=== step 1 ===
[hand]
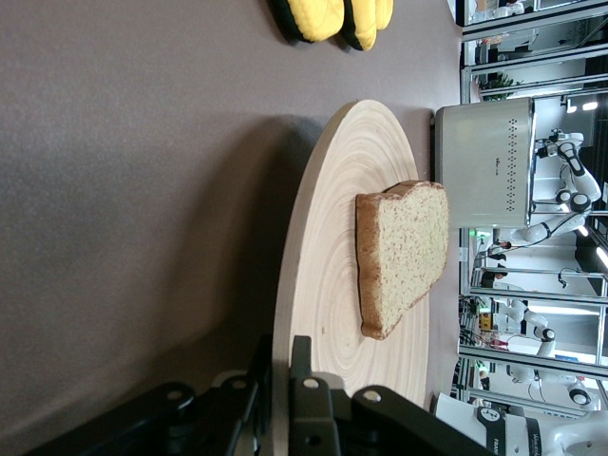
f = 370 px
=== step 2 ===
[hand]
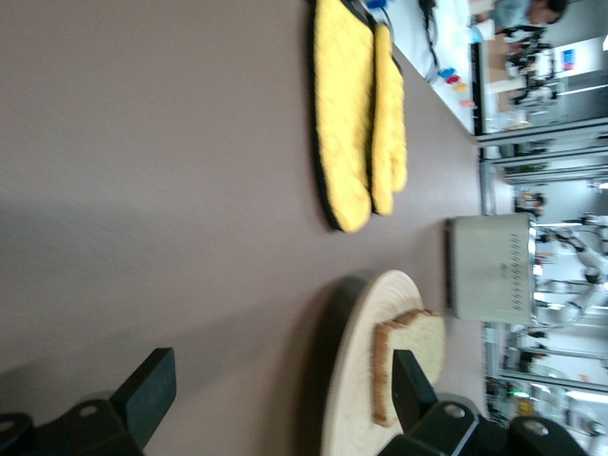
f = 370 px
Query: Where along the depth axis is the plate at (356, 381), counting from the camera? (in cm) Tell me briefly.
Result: Somewhere near 36.9 centimetres.
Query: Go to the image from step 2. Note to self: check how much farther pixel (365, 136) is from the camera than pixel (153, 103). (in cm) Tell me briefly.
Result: The gap is 21.8 centimetres.
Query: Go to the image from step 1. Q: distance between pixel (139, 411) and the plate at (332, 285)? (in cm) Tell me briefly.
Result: Close to 14.9 centimetres.
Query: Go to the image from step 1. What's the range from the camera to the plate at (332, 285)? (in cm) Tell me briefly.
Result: Roughly 23.6 centimetres.
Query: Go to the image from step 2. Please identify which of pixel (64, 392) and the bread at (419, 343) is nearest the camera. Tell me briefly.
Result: Pixel (64, 392) is closest.
